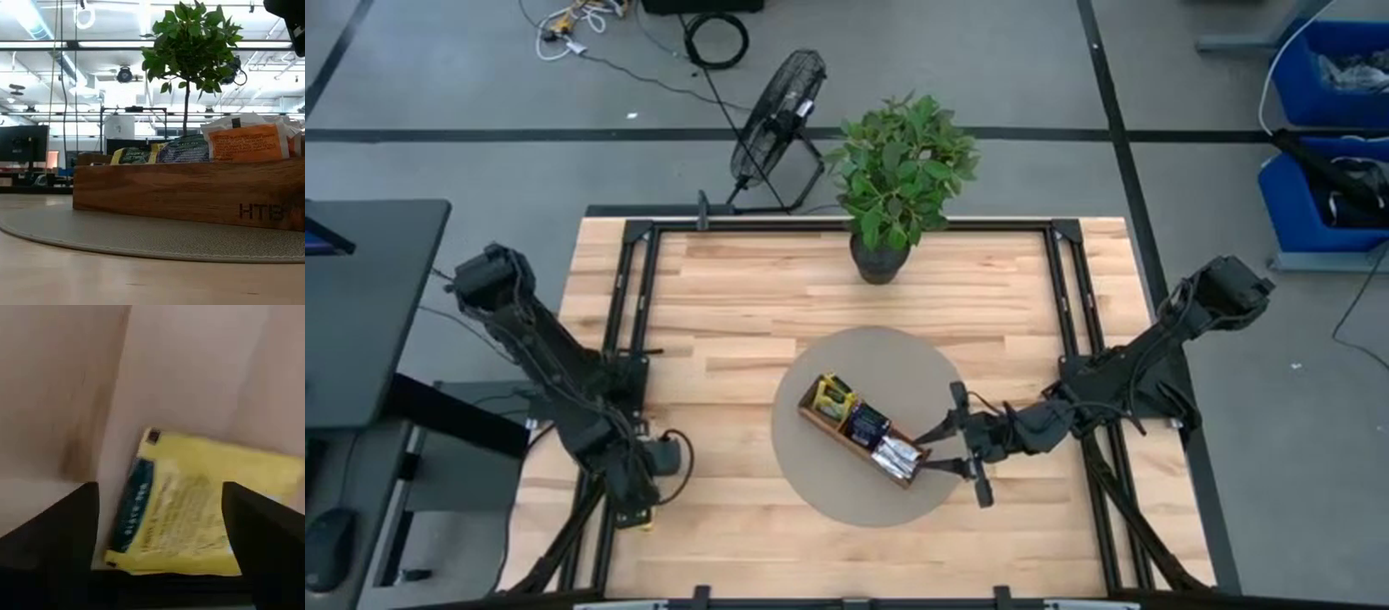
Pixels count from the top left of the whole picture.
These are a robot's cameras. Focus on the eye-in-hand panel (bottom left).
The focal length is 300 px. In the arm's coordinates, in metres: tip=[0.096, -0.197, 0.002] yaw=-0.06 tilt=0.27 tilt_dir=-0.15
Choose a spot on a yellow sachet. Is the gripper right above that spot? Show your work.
Yellow sachet: at (202, 517)
Spot straight below the gripper: (155, 485)
Offset right in the picture ≈ 0.022 m
Offset up in the picture ≈ -0.019 m
Picture right, in the arm's axes = (cos(yaw), sin(yaw)) = (cos(-0.06), sin(-0.06)) = (0.998, -0.060)
Picture up, in the arm's axes = (-sin(yaw), cos(yaw)) = (0.060, 0.998)
Move = offset right × picture right + offset up × picture up = 0.022 × (0.998, -0.060) + (-0.019) × (0.060, 0.998) = (0.021, -0.020) m
Target = tip + move = (0.096, -0.197) + (0.021, -0.020) = (0.117, -0.217) m
Distance to move = √(0.021² + (-0.020)²) = 0.029 m
Lined up (within 0.02 m)? 0.029 ≥ 0.02, so no
